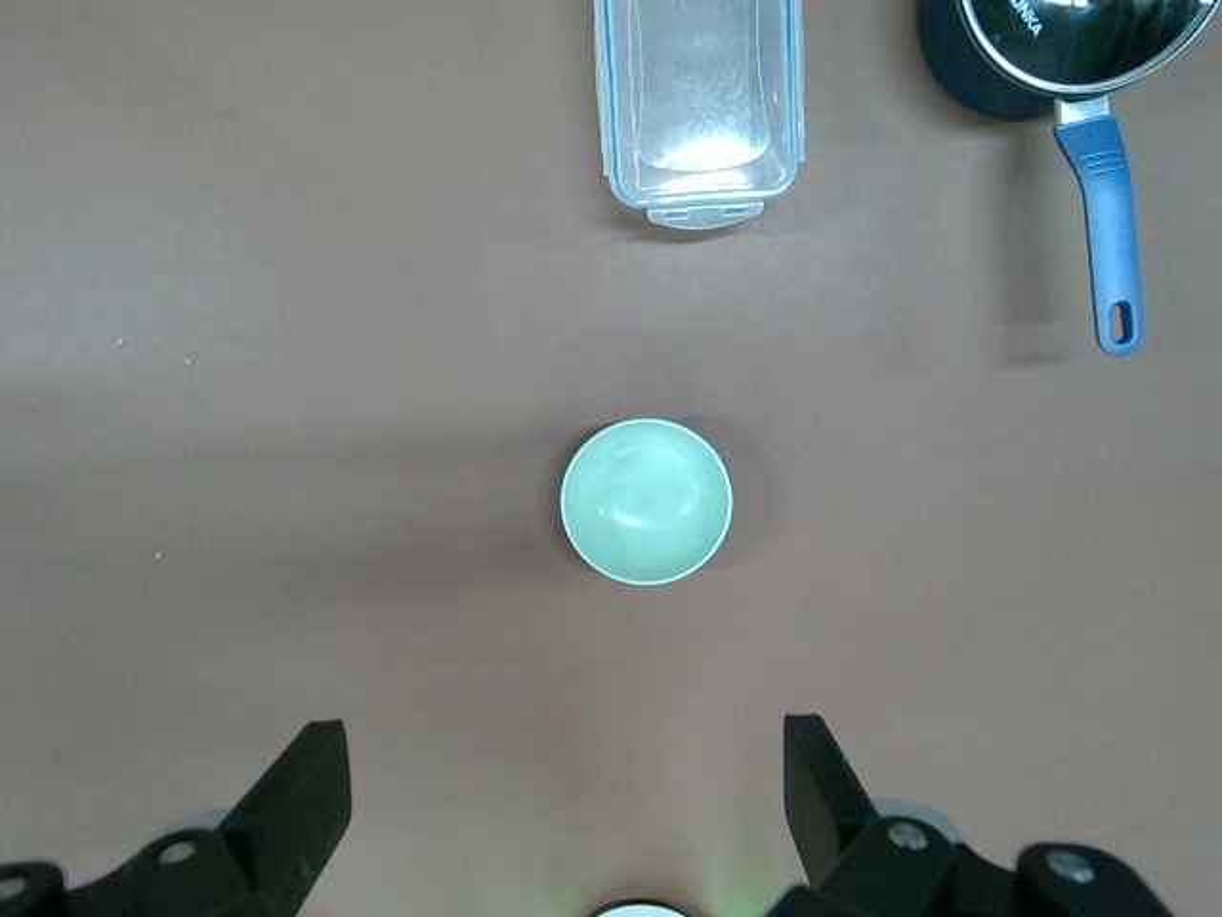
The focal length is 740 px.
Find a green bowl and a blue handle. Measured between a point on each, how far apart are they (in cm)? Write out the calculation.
Green bowl: pixel (646, 497), depth ≈ 60.8 cm
Blue handle: pixel (1093, 144), depth ≈ 50.1 cm
Gap in the image plane ≈ 39.0 cm
Depth gap = 60.8 - 50.1 = 10.7 cm
Total distance = √(gap in the image plane² + depth gap²) = √(39.0² + 10.7²) = 40.4 cm
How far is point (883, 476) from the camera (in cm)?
61.2
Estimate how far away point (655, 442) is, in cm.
59.5
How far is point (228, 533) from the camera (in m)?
0.642
